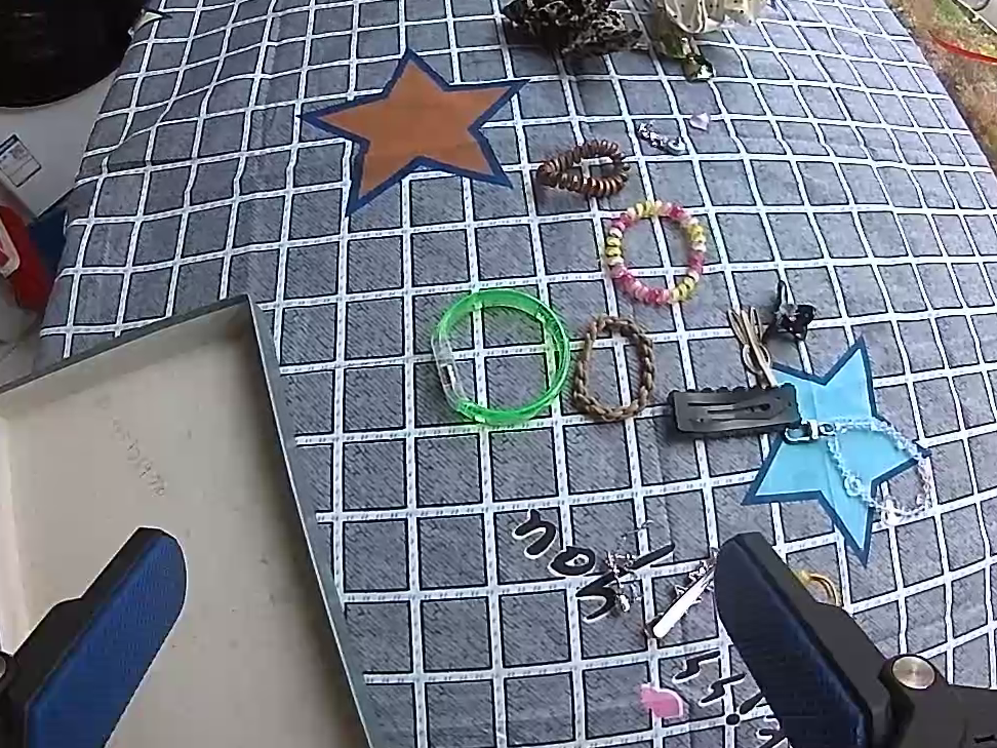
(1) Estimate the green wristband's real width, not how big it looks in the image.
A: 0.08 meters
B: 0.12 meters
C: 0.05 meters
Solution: A
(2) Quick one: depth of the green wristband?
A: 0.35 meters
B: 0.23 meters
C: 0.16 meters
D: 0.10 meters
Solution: A
